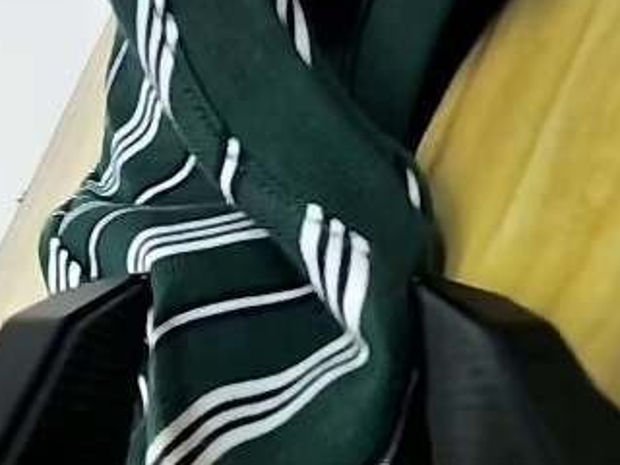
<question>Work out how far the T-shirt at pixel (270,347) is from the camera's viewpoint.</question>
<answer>112 mm</answer>
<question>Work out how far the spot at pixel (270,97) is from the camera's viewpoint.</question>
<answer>107 mm</answer>
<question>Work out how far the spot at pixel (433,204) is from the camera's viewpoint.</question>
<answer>121 mm</answer>
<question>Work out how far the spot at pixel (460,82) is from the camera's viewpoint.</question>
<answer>131 mm</answer>
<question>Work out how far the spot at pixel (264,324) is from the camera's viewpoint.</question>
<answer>115 mm</answer>
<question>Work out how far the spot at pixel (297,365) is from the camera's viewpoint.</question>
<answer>108 mm</answer>
